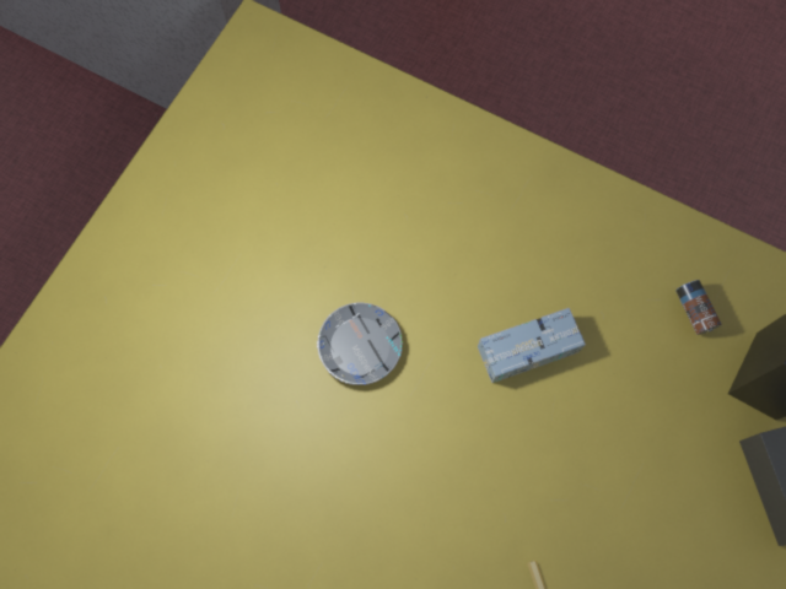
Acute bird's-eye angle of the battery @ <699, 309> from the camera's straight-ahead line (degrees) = 20 degrees
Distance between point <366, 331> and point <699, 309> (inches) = 13.0 in
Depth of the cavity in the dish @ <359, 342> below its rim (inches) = 0.5 in
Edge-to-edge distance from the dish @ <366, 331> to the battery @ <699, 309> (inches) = 11.1 in
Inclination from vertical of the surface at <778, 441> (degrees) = 90 degrees
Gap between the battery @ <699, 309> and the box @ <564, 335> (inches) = 4.5 in
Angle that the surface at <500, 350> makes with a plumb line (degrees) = 90 degrees
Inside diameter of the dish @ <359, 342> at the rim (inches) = 3.2 in
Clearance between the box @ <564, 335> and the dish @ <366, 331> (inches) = 3.0 in
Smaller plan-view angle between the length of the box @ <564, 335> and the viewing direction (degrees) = 70 degrees
